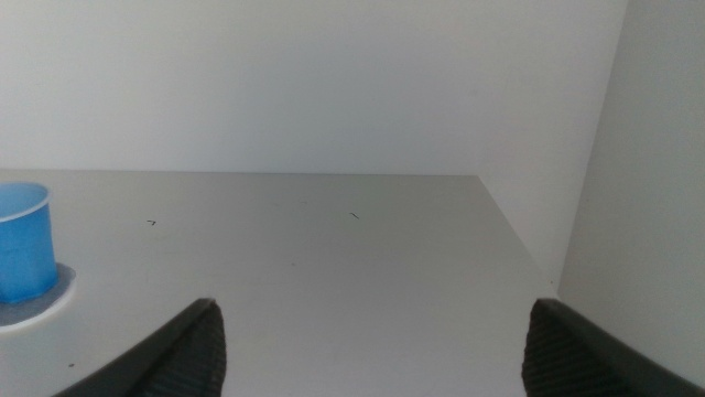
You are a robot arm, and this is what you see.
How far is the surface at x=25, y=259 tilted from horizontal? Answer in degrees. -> About 85 degrees.
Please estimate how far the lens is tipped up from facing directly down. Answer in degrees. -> About 64 degrees.
